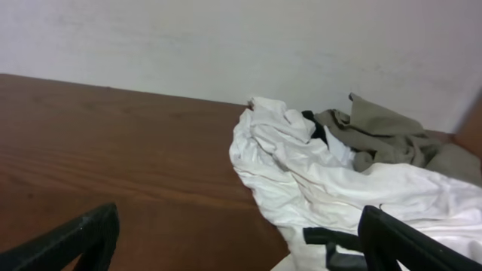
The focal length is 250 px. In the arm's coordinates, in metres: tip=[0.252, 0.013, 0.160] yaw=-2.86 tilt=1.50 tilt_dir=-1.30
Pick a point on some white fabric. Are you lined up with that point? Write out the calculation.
White fabric: at (312, 193)
Where the gripper would land if lowered vertically: below the image
Offset right in the image ≈ 0.106 m
Offset up in the image ≈ 0.179 m
Image right, in the arm's axes = (cos(yaw), sin(yaw)) = (cos(-2.86), sin(-2.86)) = (-0.961, -0.278)
Image up, in the arm's axes = (-sin(yaw), cos(yaw)) = (0.278, -0.961)
Move = offset right · image right + offset up · image up = 0.106 · (-0.961, -0.278) + 0.179 · (0.278, -0.961) = (-0.052, -0.201) m
Goal = tip + move = (0.252, 0.013) + (-0.052, -0.201) = (0.200, -0.188) m
Distance to move = √((-0.052)² + (-0.201)²) = 0.208 m
Lined up (within 0.02 m)? 0.208 ≥ 0.02, so no
